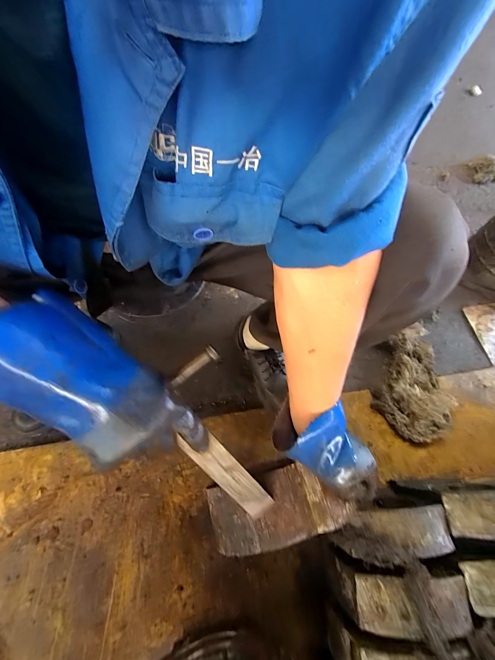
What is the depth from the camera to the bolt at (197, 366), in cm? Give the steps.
Edge pixels: (169, 384), (217, 352)
Real span across the view ≈ 6.1 cm
Span in pixels = √((217 - 169)² + (384 - 352)²) = 58 px
Focal length ≈ 290 px
Depth = focal length × real span / span in pixels = 290 × 6.1 / 58 = 30.5 cm
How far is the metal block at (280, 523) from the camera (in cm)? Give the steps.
Edge pixels: (215, 541), (354, 507)
Real span across the view ≈ 20.2 cm
Span in pixels = √((354 - 215)² + (541 - 507)²) = 143 px
Depth = focal length × real span / span in pixels = 290 × 20.2 / 143 = 41.0 cm
